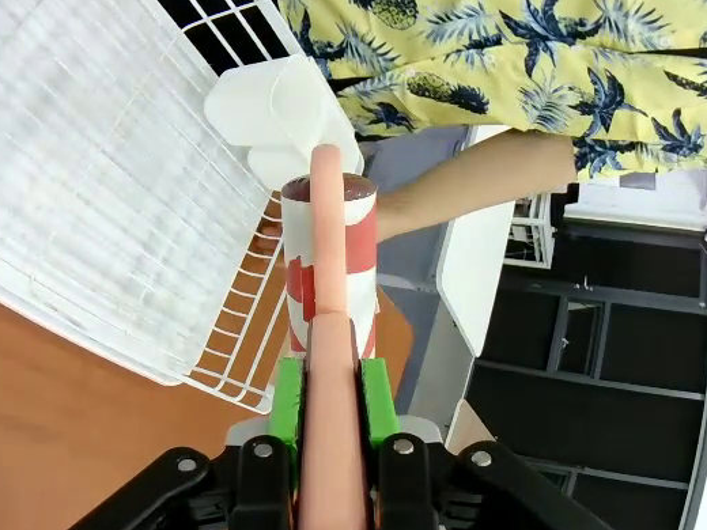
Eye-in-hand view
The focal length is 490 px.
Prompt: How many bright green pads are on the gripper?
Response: Two green pads

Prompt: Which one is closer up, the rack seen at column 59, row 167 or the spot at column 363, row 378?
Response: spot at column 363, row 378

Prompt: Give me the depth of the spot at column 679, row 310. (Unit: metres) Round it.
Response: 4.2

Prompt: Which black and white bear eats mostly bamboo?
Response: The giant panda

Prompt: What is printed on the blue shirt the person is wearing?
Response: The shirt is actually yellow, and it's printed with pineapples and dark blue leaves.

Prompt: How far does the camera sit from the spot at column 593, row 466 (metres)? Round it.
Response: 4.0

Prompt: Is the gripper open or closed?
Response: The gripper is closed on a long, pinkish object.

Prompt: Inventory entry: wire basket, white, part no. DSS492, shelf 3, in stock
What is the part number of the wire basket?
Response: DSS492

